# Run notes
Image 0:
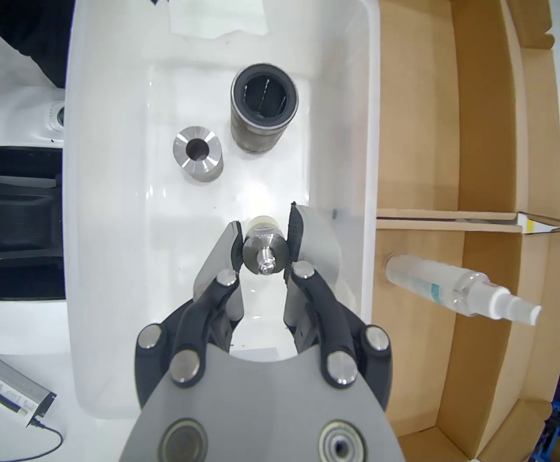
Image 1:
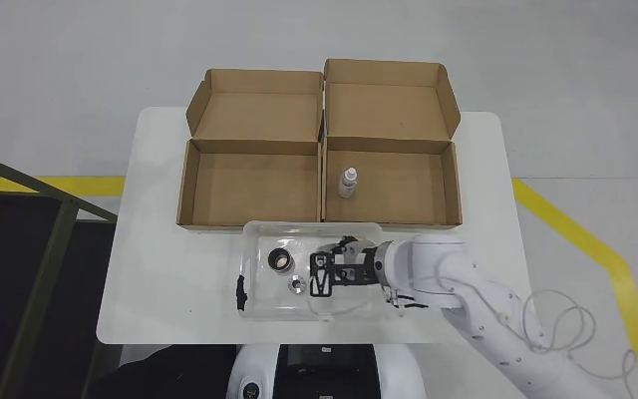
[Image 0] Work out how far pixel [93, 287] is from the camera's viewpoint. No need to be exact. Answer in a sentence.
As far as I can tell, pixel [93, 287] is 142 mm from the camera.
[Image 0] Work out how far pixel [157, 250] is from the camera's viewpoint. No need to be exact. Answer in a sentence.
Looking through the camera, pixel [157, 250] is about 208 mm away.
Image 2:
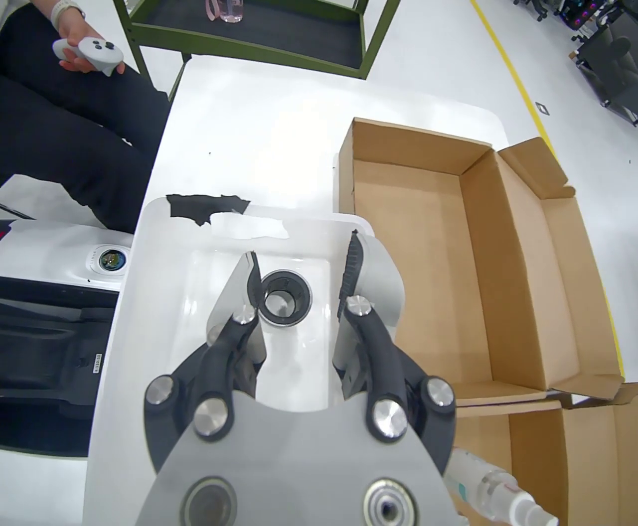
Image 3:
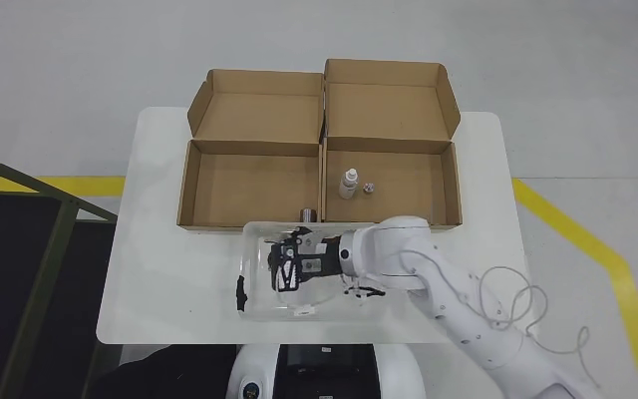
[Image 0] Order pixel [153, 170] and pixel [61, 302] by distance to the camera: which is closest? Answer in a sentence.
Between pixel [153, 170] and pixel [61, 302], the lens is nearest to pixel [153, 170].
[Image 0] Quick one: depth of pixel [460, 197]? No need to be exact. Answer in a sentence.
The distance between the camera and pixel [460, 197] comes out to 264 mm.
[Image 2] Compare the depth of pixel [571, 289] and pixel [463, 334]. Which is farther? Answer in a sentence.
Of pixel [571, 289] and pixel [463, 334], the one sitting further away is pixel [571, 289].
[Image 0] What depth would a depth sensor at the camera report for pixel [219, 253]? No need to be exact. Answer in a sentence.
As far as I can tell, pixel [219, 253] is 103 mm from the camera.
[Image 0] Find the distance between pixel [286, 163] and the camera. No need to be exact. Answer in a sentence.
The camera sees pixel [286, 163] at a depth of 229 mm.
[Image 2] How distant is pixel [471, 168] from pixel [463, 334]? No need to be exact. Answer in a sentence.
The 3D distance between pixel [463, 334] and pixel [471, 168] comes to 246 mm.
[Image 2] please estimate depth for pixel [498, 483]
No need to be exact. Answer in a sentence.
In camera coordinates, pixel [498, 483] has a depth of 160 mm.
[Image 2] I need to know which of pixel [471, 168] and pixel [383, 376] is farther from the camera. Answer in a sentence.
Comparing pixel [383, 376] and pixel [471, 168], the more distant object is pixel [471, 168].
